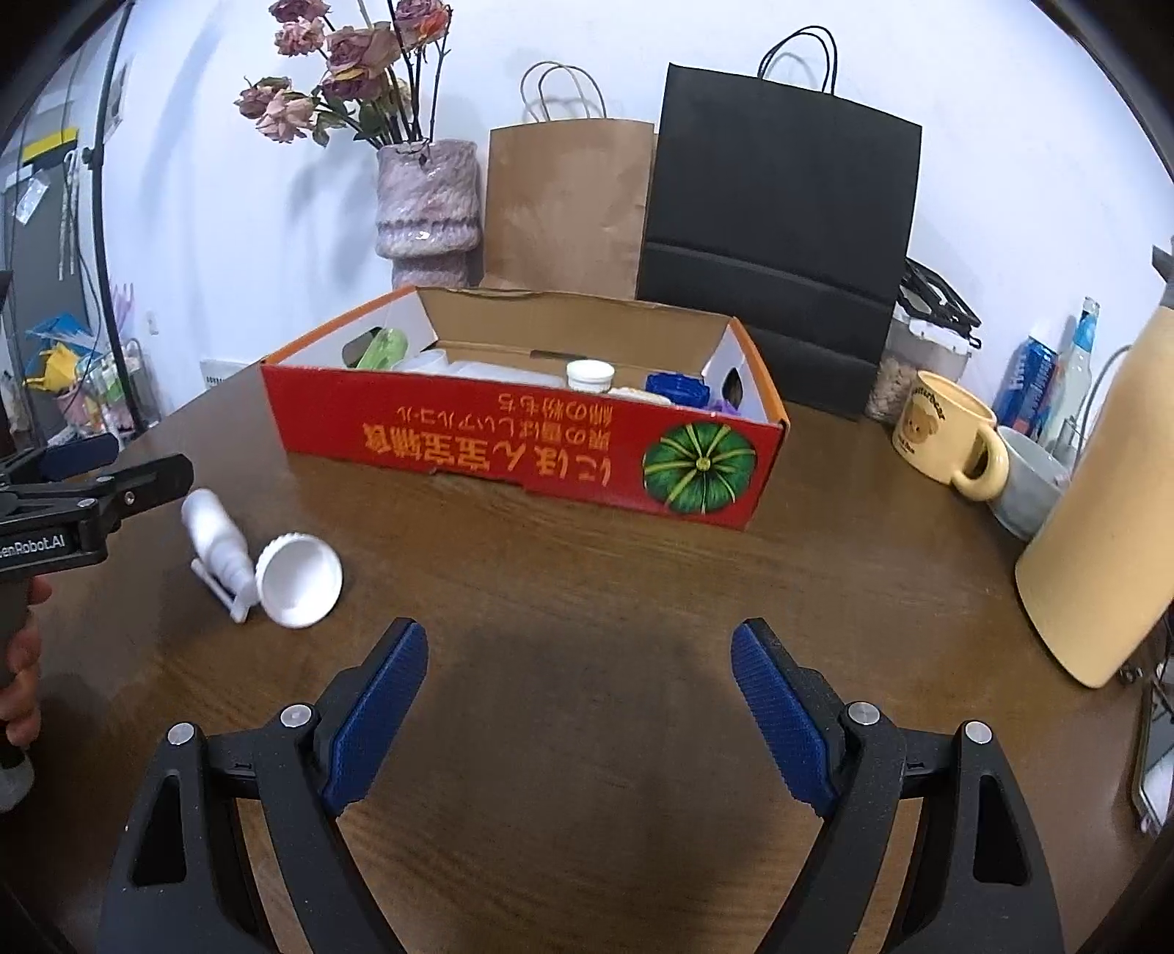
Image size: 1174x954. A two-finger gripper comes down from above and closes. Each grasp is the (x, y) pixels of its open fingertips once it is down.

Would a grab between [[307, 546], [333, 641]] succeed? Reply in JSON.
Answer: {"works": true}

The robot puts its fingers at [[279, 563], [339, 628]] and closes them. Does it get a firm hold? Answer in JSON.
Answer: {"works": true}

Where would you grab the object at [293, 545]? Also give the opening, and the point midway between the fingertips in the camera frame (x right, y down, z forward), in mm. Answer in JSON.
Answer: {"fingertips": [[231, 644], [390, 557]], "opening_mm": 89, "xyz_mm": [-120, 45, 171]}

